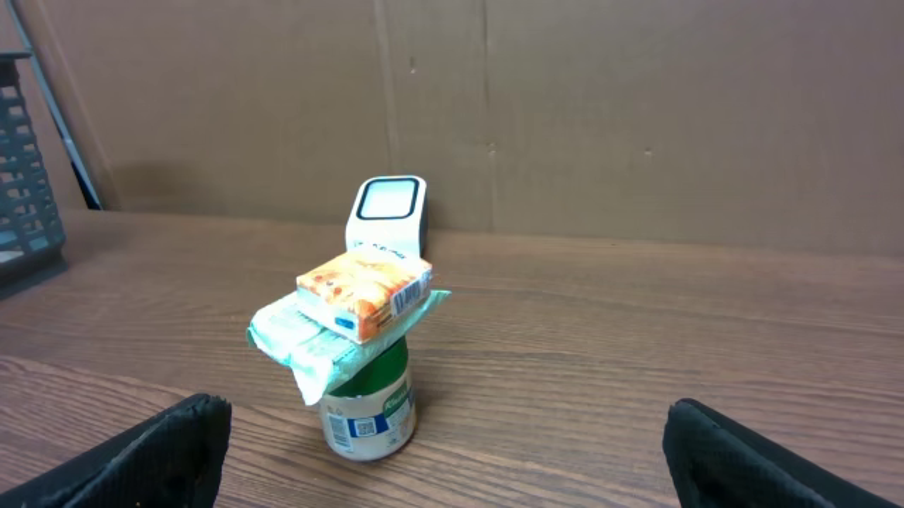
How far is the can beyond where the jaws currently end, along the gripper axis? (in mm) 150
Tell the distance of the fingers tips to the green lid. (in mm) 202
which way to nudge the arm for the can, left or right left
